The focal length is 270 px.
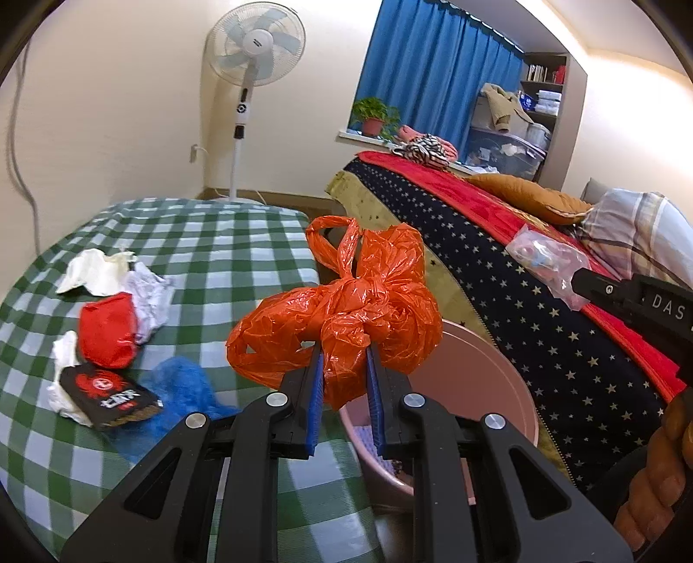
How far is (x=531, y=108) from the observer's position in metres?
1.746

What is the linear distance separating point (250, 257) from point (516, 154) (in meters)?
2.276

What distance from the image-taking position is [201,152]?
1.123m

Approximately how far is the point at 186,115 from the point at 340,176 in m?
0.738

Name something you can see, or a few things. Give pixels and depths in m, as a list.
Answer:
- orange bag (342, 312): 0.123 m

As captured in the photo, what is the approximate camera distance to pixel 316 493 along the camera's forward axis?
13.3 centimetres

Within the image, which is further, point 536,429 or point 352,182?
point 352,182

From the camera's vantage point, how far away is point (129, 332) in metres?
0.171

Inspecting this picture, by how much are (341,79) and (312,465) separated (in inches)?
63.81

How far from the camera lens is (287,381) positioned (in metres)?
0.087

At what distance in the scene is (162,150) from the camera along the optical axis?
2.200 ft

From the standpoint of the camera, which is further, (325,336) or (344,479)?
(344,479)

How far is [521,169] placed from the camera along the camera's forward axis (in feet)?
5.862

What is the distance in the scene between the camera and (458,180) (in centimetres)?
79.6

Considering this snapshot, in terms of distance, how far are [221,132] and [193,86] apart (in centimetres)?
45.0

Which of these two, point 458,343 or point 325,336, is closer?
point 325,336

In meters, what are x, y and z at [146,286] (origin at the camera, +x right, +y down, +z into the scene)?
(-0.209, 0.003, 0.222)

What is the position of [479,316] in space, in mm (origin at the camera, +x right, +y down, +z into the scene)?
(197, 49, 360)
